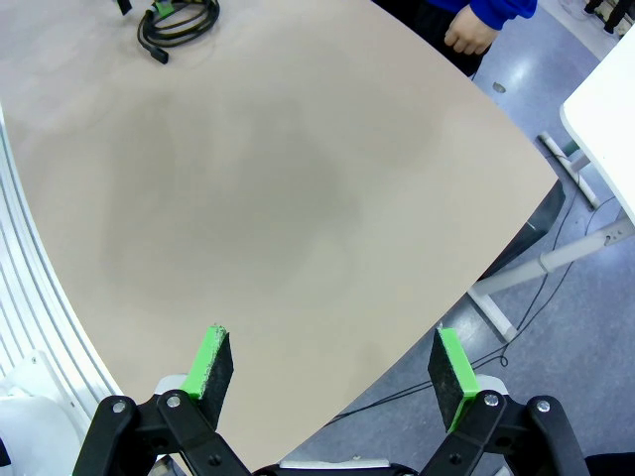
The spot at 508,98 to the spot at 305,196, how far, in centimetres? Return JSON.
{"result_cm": 184.8}
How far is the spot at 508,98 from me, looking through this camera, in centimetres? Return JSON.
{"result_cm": 167.8}
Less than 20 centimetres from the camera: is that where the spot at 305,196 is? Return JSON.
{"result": false}
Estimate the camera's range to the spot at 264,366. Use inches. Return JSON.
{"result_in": 12.8}
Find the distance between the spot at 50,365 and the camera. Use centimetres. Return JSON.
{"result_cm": 41.1}
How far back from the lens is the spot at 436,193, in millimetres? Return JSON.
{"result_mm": 399}
